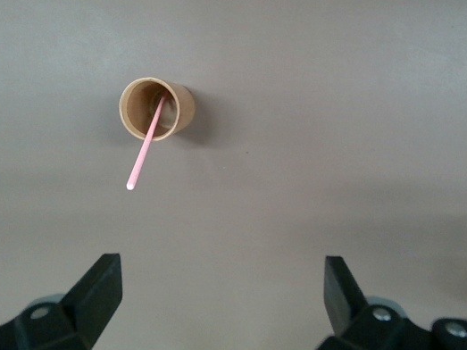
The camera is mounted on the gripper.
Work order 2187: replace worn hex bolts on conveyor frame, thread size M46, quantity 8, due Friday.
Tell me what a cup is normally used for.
Holding drinks

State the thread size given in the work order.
The thread size is M46.

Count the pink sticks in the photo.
There is one pink stick.

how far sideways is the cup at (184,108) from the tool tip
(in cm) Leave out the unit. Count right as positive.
-7.8

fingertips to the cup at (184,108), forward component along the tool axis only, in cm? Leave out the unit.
33.3

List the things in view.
Tan cup, pink stick, two black gripper fingers, grey surface

